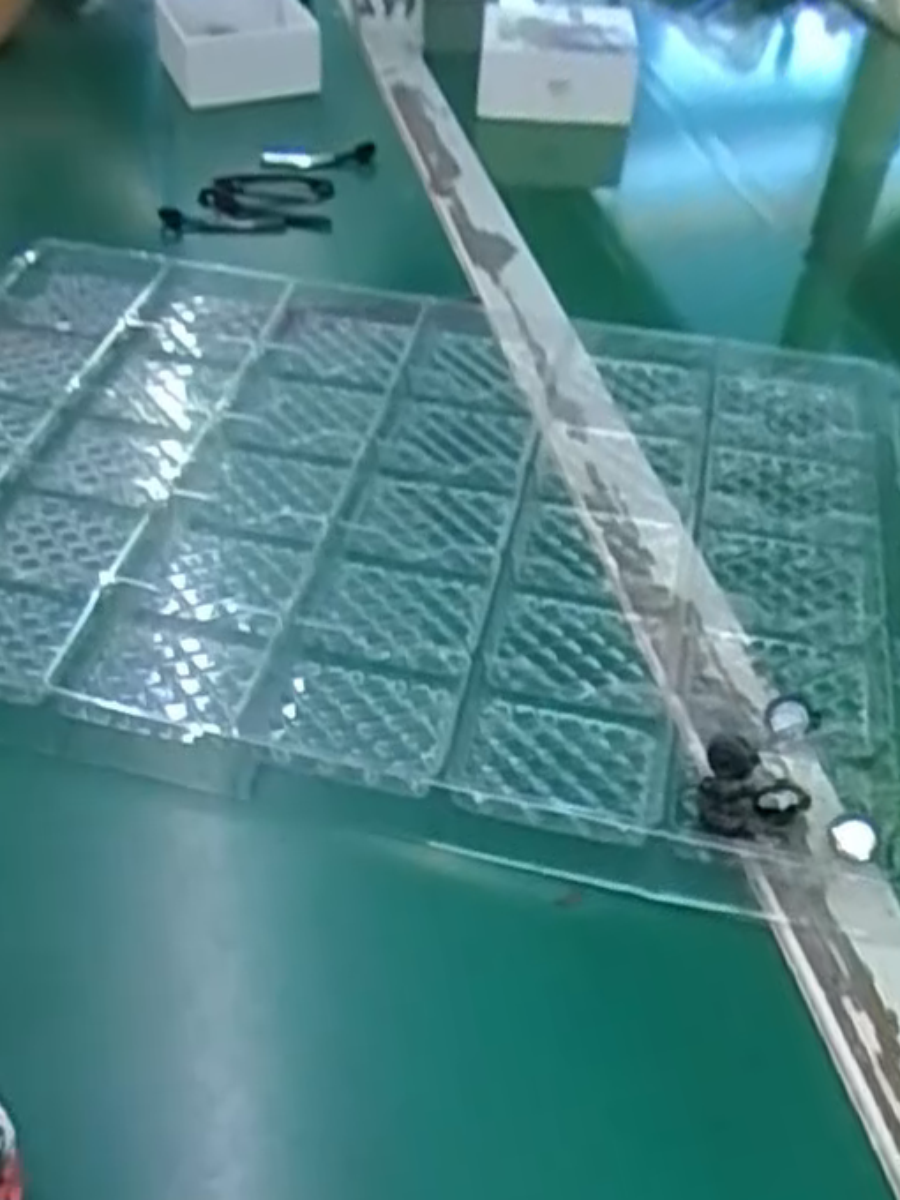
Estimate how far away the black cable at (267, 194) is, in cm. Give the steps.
Opposite edges: (158, 217), (376, 146)
Real size ≈ 14.3 cm
Apparent size = √((376 − 158)² + (217 − 146)²) = 229 px
Focal length ≈ 1220 px
Depth = focal length × real size ÷ apparent size = 1220 × 14.3 ÷ 229 = 76.2 cm
